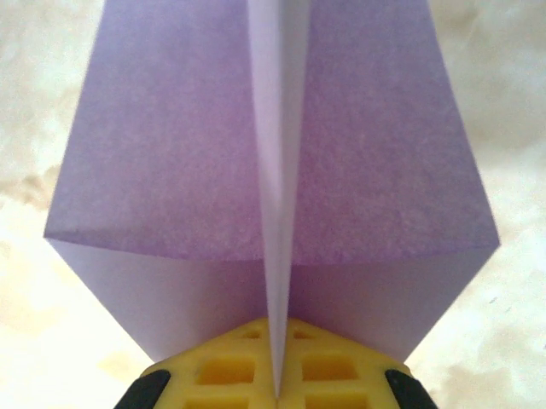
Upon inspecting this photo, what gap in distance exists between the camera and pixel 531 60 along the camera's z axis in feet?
0.448

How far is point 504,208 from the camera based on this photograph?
15.0 centimetres

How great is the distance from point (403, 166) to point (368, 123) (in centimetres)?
1.3

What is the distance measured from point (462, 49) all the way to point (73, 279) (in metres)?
0.238

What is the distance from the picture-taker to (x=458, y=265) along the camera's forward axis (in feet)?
0.228

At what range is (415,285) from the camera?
7.3 centimetres

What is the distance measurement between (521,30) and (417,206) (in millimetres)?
119

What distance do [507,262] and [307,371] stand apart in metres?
0.131

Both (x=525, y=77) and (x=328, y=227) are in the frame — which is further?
(x=525, y=77)

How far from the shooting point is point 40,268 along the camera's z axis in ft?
0.673

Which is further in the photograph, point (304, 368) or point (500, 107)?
point (500, 107)

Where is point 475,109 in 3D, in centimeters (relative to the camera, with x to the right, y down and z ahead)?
(8.8, -4.3, 14.4)

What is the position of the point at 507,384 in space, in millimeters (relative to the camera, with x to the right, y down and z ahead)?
(118, 89, 167)

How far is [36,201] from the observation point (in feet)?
0.641

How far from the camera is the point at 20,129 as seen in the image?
0.187 m

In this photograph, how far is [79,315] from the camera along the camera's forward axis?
207 millimetres
